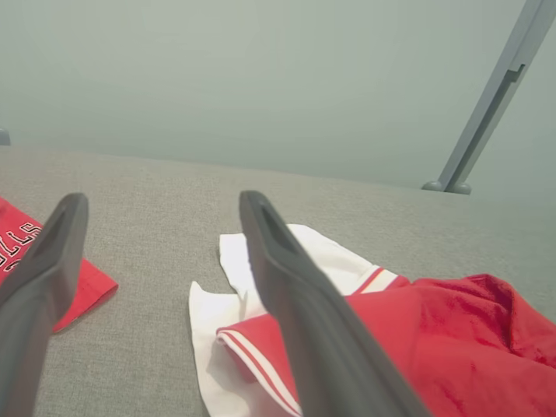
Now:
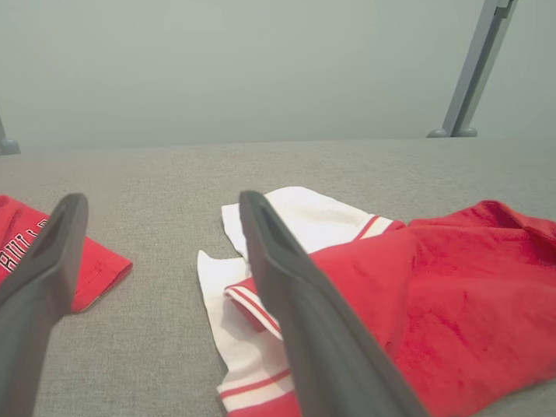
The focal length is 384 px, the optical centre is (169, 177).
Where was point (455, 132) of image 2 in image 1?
[449, 187]
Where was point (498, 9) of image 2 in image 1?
[509, 72]
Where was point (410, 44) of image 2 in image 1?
[419, 94]
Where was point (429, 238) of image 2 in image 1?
[434, 301]
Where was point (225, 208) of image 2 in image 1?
[222, 237]
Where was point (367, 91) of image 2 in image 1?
[370, 134]
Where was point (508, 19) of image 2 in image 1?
[517, 83]
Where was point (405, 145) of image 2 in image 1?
[408, 195]
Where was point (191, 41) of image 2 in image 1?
[203, 57]
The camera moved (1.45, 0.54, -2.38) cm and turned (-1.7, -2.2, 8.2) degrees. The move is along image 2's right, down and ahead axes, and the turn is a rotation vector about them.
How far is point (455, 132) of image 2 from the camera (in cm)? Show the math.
In image 1: (449, 187)
Lens distortion: too large to triangulate
Estimated depth ≈ 83.9 cm
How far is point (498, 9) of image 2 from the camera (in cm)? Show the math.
In image 1: (509, 72)
Lens distortion: too large to triangulate
Estimated depth ≈ 70.1 cm
